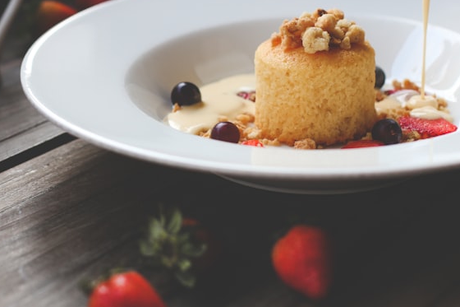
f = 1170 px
Question: How broad is the round sponge cake?
Answer: 5.8 cm

Question: How long would the crumble topping near <319, 32> be if I held it up to a ruler?
Answer: 4.4 cm

Question: Which is greater in size, the dessert plated on plate near <310, 95> or the sliced strawberry on plate near <426, 126>?
Answer: The dessert plated on plate

Question: Distance of the crumble topping near <319, 32> from the lens?
Answer: 56.1 cm

